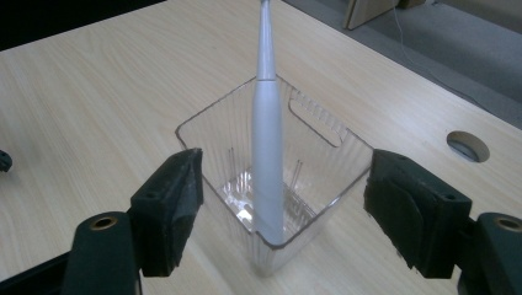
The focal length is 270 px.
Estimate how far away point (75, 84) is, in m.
0.366
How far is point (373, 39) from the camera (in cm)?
166.3
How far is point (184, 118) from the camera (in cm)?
33.6
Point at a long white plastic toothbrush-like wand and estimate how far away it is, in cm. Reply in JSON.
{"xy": [267, 121], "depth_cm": 19.9}
